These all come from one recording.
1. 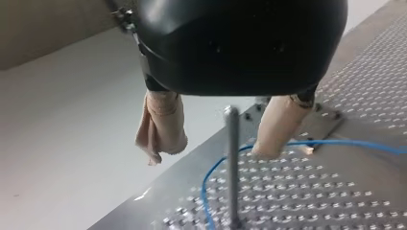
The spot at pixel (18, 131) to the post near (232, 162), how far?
approx 1.745 m
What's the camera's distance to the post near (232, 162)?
Roughly 0.252 m.
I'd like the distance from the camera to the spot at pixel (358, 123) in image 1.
It's roughly 0.432 m from the lens.
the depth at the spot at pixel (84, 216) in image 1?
It's 1.199 m away.
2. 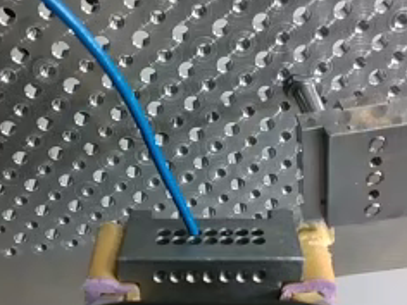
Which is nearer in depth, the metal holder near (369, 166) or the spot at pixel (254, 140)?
the metal holder near (369, 166)
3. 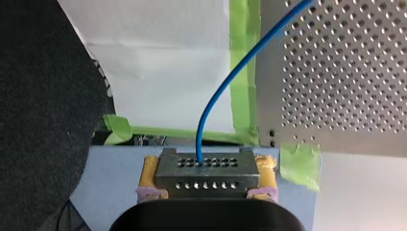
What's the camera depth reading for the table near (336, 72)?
About 0.429 m from the camera.
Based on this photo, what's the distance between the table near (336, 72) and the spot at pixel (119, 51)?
About 0.366 m.
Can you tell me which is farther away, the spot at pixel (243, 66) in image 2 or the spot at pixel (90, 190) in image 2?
The spot at pixel (90, 190) in image 2, by depth.
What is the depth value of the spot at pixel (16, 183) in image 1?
Approximately 1.349 m.
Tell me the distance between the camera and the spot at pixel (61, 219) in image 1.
Its depth is about 1.193 m.
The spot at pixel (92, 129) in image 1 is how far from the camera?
It's roughly 1.610 m from the lens.
